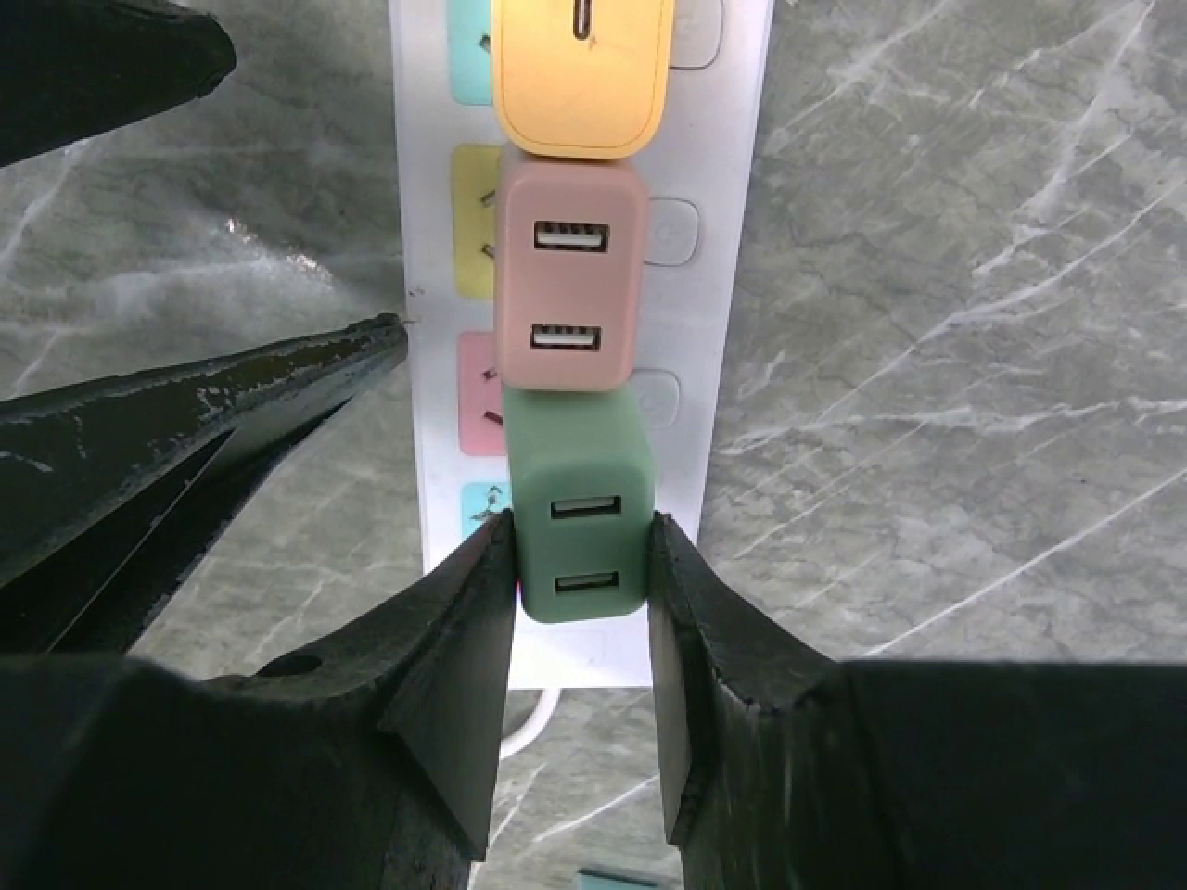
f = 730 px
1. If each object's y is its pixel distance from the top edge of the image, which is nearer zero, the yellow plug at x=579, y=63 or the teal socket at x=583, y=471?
the yellow plug
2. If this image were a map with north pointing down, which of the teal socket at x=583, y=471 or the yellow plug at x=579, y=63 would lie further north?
the teal socket
